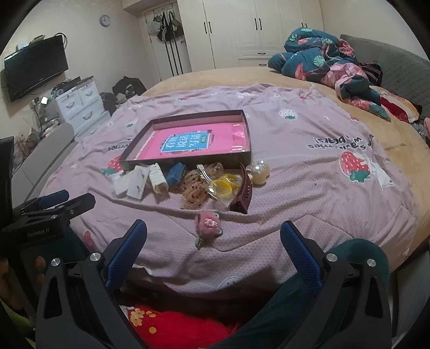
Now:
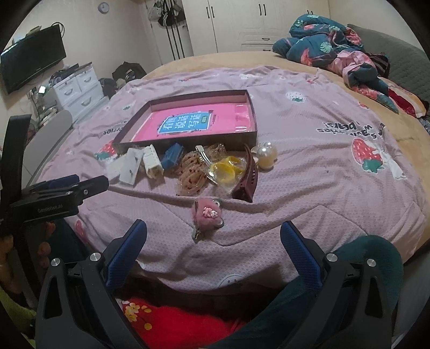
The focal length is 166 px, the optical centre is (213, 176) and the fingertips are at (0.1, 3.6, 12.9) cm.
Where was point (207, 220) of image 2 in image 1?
[208, 229]
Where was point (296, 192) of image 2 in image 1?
[286, 204]
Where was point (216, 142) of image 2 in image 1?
[215, 161]
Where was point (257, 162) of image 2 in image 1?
[251, 178]
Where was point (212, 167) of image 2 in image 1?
[212, 184]
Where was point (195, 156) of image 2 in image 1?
[196, 174]
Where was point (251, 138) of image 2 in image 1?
[246, 157]
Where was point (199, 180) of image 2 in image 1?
[200, 195]
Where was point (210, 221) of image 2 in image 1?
[211, 230]
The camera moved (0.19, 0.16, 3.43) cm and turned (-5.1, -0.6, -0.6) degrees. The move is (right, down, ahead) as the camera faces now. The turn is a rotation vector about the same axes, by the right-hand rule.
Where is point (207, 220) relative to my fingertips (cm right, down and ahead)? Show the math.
In image 1: (208, 229)
Lens distortion: small
With the camera's turn undone = (208, 229) rotated by (5.1, 0.6, 0.6) degrees = (209, 213)
Disparity in y = 213 - 220 = -7 px, too small to triangulate
Estimated depth ≈ 18.4 cm
Right of the camera = (x - centre x) × depth / focal length = (207 - 213) × 18.4 / 166 = -0.7 cm
Down from the camera = (y - centre y) × depth / focal length = (220 - 176) × 18.4 / 166 = 4.9 cm
From the fingertips = (right, down, depth) - fingertips = (-0.7, 4.9, 18.4) - (0.1, 3.6, 12.9) = (-0.8, 1.3, 5.5) cm
Between the fingers? no
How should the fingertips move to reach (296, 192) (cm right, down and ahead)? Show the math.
In image 1: (286, 204)
Lens distortion: small
With the camera's turn undone = (286, 204) rotated by (5.1, 0.6, 0.6) degrees = (287, 190)
Disparity in x = 287 - 296 = -9 px, too small to triangulate
Estimated depth ≈ 20.3 cm
Right of the camera ≈ 11.2 cm
Down from the camera ≈ 2.2 cm
From the fingertips = (right, down, depth) - fingertips = (11.2, 2.2, 20.3) - (0.1, 3.6, 12.9) = (11.1, -1.4, 7.4) cm
Between the fingers? no
